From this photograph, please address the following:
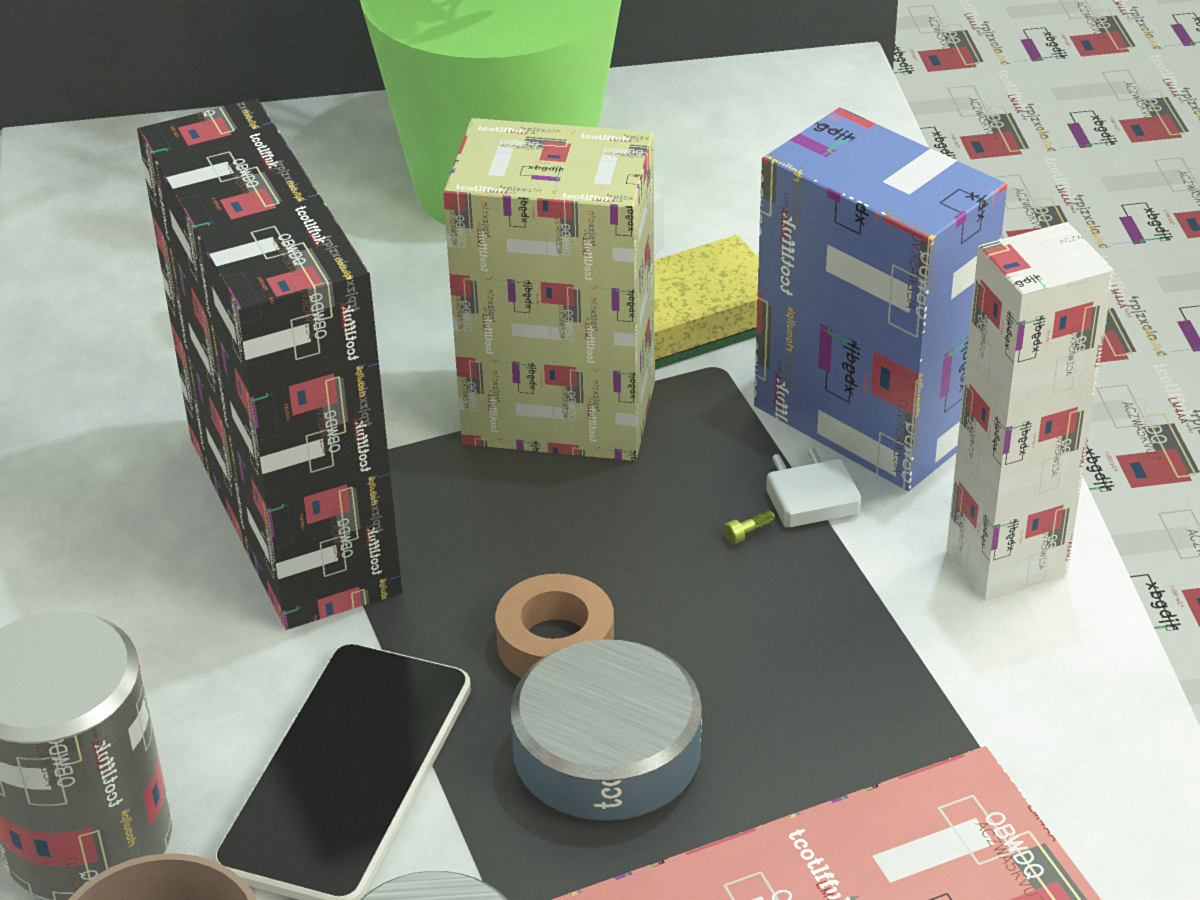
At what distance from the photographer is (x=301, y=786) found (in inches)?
41.59

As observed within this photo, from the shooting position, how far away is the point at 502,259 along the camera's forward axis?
115.9 centimetres

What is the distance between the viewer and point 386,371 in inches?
50.87

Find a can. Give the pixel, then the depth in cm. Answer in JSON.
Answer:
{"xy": [75, 754], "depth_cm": 95.8}

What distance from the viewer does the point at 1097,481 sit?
2.340 meters

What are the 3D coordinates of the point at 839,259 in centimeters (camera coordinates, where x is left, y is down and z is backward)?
(-11.7, -9.3, -115.7)

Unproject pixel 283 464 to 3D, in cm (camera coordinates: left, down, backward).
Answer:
(14.4, 0.7, -107.7)

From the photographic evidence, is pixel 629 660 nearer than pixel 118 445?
Yes

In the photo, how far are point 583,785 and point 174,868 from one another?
19.0cm

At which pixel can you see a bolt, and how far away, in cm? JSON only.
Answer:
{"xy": [741, 529], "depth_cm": 117.6}

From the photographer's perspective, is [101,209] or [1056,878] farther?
[101,209]

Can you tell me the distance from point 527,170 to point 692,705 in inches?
10.93

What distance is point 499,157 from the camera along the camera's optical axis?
1159 mm

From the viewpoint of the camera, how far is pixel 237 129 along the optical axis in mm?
1119

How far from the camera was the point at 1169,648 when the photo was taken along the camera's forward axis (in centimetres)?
216.6

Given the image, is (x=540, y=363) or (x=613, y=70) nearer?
(x=540, y=363)

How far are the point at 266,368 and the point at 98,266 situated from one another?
36.7cm

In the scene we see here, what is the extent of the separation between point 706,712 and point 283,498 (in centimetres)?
21.8

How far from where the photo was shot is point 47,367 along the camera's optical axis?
130.0cm
